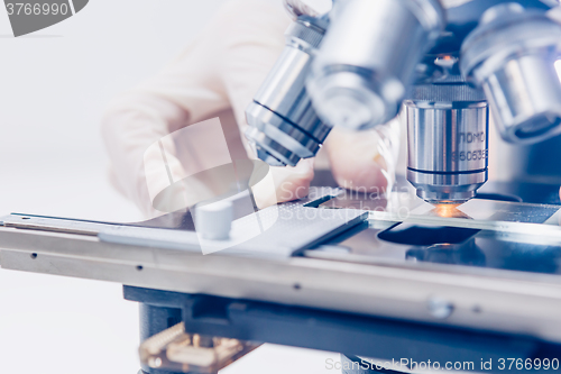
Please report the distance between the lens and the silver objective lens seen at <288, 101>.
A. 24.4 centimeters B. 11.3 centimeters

A.

